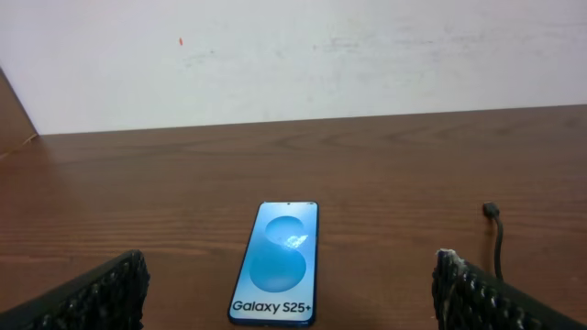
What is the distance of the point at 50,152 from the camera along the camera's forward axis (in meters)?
0.561

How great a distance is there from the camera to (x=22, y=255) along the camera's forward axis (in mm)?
339

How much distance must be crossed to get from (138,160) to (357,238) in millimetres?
397

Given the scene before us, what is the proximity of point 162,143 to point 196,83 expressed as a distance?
13.3cm

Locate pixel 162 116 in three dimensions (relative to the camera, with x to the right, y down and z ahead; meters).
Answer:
(-0.276, -0.101, 0.617)

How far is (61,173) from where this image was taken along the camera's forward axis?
492 millimetres

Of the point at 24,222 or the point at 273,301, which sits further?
the point at 24,222

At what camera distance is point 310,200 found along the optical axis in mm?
394

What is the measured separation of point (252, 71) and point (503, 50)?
18.92 inches

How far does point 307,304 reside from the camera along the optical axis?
0.257 metres

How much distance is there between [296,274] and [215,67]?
43.3cm

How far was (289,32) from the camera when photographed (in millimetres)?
536

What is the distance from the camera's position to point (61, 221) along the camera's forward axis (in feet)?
1.267

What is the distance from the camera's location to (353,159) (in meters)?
0.477

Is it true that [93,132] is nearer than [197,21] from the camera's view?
No

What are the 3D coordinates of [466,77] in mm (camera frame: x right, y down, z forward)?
(337, -174, 584)

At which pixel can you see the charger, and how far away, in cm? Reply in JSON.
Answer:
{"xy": [490, 212], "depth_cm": 34.6}

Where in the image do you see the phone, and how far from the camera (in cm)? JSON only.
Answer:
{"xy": [275, 263], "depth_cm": 29.9}

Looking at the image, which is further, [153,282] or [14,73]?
[14,73]
